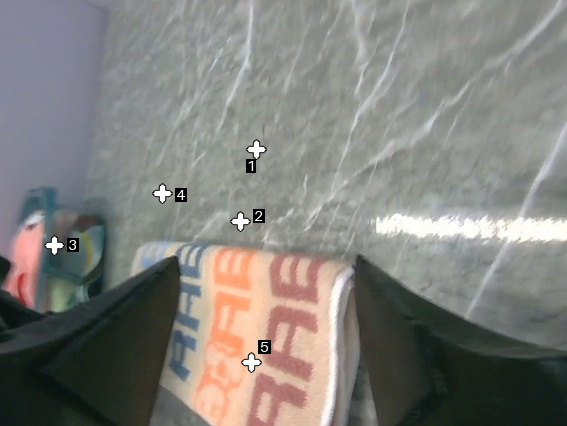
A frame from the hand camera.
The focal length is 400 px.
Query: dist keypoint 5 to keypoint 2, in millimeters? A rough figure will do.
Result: 110 mm
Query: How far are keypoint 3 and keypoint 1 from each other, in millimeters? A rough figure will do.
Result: 376 mm
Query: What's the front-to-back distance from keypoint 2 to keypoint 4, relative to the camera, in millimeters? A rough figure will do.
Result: 118 mm
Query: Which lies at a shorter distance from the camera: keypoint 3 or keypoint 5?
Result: keypoint 5
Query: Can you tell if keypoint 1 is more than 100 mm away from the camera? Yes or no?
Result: yes
